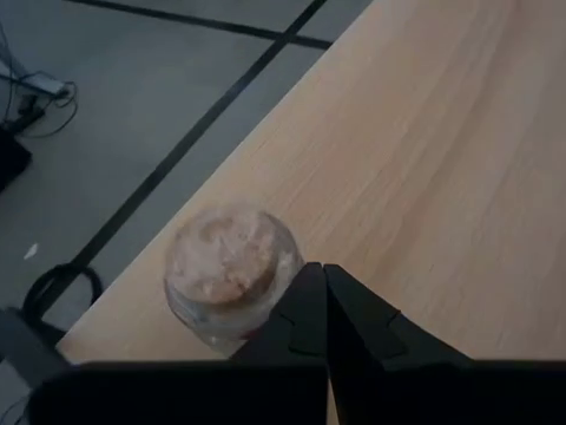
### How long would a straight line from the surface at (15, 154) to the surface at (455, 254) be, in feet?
The distance of the surface at (15, 154) from the surface at (455, 254) is about 6.5 ft.

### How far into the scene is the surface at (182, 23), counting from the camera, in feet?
The surface at (182, 23) is at a depth of 7.2 ft.

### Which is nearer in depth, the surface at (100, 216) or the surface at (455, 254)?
Looking at the surface at (100, 216) and the surface at (455, 254), what sits nearer the lens is the surface at (455, 254).

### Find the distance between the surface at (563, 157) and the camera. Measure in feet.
In camera coordinates, the surface at (563, 157) has a depth of 0.5 ft.

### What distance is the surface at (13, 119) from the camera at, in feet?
The scene depth at the surface at (13, 119) is 6.4 ft.

